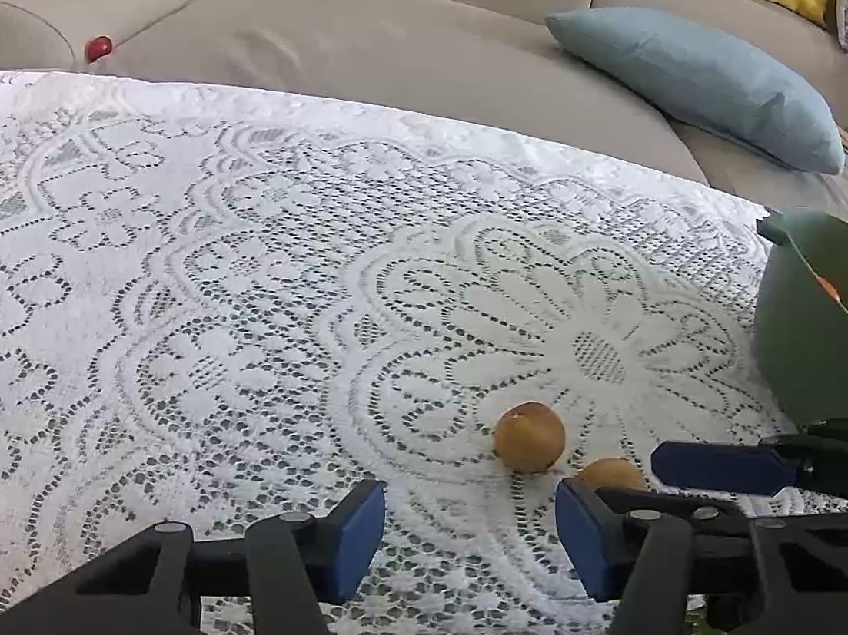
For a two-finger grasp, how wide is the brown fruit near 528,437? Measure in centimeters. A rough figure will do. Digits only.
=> 3
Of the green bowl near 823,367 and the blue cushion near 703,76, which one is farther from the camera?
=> blue cushion
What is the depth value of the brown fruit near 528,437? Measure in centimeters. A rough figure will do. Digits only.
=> 21
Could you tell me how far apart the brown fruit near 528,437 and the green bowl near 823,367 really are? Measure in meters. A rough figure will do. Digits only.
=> 0.16
